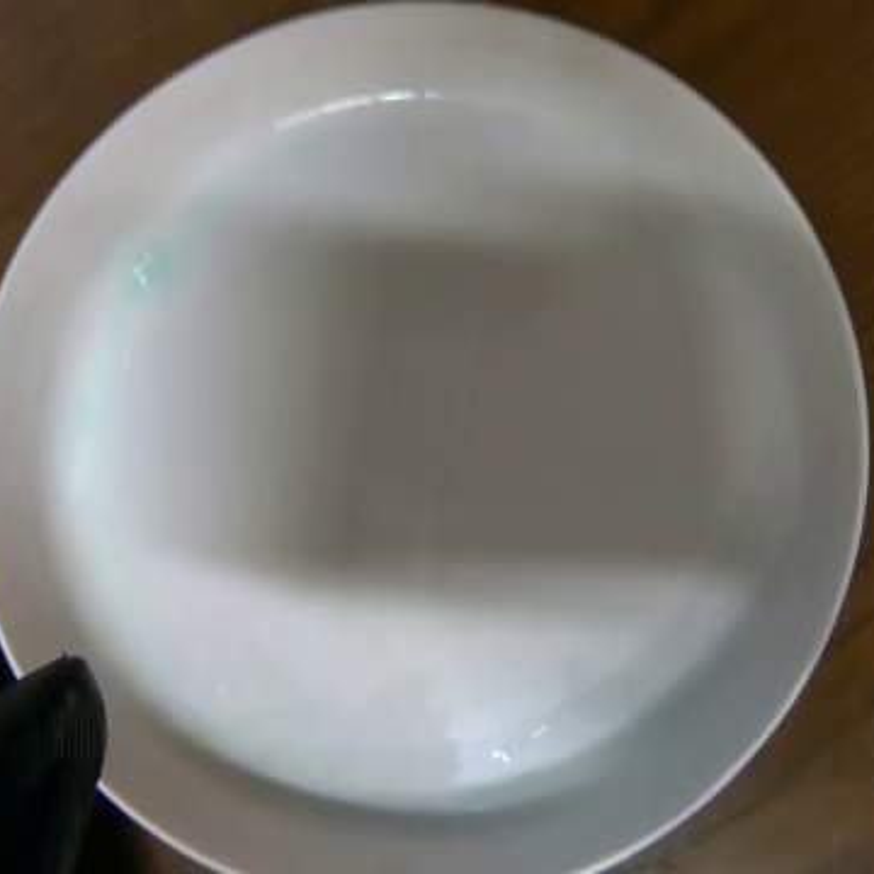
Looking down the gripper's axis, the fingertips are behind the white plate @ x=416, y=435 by 9.9 cm.
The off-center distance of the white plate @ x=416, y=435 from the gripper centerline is 1.5 cm to the left.
